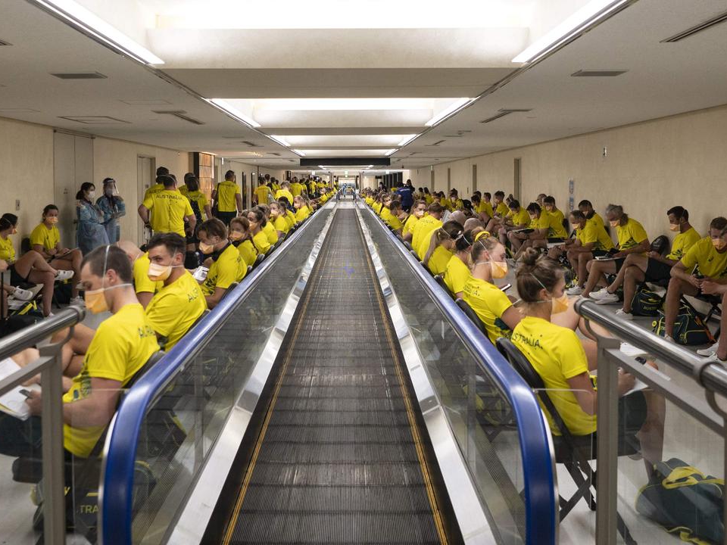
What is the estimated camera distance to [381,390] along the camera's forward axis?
6389mm

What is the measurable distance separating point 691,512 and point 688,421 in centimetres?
31

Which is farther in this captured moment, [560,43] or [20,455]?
[560,43]

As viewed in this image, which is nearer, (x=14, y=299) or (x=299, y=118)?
(x=14, y=299)

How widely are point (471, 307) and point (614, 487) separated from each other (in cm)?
275

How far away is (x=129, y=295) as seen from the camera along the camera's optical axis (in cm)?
398

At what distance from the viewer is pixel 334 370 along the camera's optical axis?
23.1 feet

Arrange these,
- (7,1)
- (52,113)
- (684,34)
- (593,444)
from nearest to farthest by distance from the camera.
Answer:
1. (593,444)
2. (7,1)
3. (684,34)
4. (52,113)

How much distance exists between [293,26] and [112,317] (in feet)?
16.8

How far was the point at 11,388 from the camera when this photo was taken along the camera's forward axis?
208 centimetres

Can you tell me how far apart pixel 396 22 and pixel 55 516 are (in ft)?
21.6

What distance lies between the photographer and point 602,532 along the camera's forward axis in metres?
2.59

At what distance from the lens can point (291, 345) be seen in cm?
817

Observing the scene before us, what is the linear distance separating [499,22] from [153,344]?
573 cm

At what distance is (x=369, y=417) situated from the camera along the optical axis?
5.66 meters

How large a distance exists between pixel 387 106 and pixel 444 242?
6.23 metres

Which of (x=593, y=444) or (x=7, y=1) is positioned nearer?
(x=593, y=444)

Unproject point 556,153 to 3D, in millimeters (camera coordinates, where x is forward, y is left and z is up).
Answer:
(18531, -4969, 3082)

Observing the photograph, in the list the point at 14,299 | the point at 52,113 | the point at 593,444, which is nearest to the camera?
the point at 593,444

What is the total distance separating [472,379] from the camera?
3.89m

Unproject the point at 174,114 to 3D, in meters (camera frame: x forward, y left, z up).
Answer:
(11.89, 3.21, 2.68)

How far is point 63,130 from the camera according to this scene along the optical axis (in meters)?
14.2

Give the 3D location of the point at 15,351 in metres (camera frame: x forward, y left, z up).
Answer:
(2.12, 1.07, -0.24)
